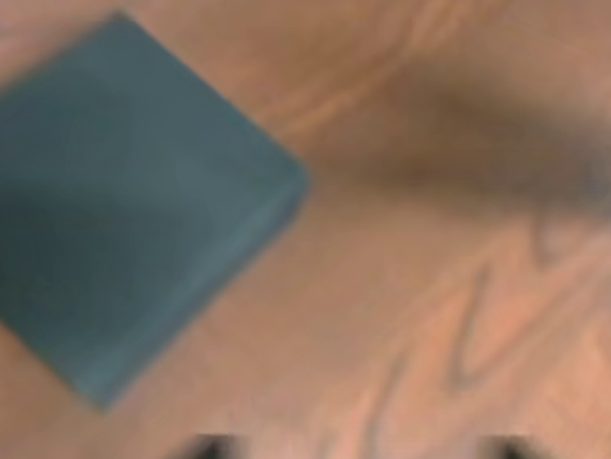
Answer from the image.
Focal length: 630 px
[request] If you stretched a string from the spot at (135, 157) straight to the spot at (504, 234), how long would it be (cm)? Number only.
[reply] 31
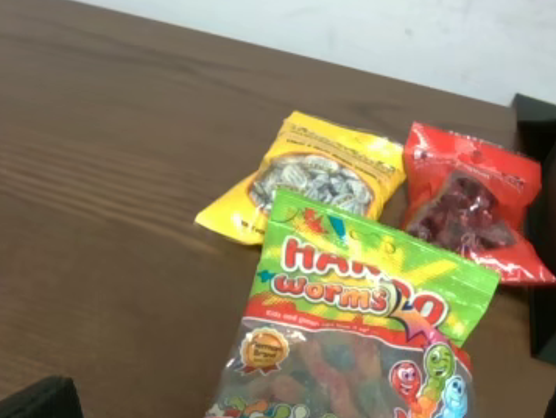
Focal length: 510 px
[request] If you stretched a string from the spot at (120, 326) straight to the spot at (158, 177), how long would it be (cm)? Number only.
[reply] 14
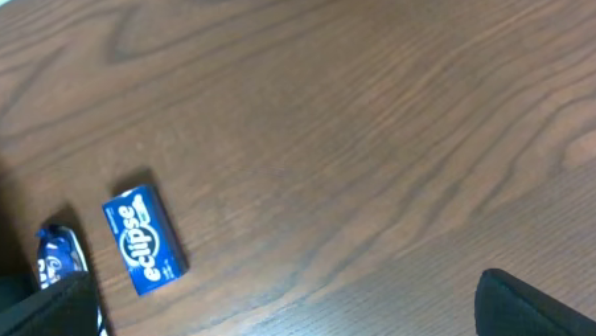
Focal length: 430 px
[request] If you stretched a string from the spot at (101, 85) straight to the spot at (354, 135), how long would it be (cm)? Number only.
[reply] 22
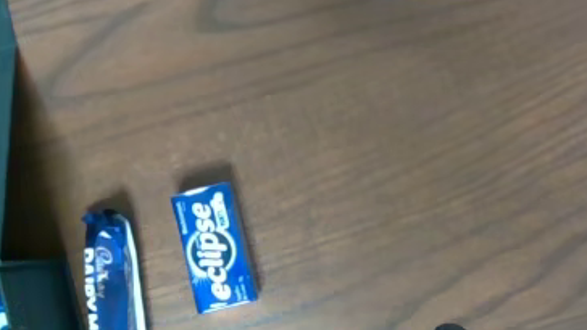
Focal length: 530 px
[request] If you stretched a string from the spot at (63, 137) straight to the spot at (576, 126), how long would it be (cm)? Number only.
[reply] 34
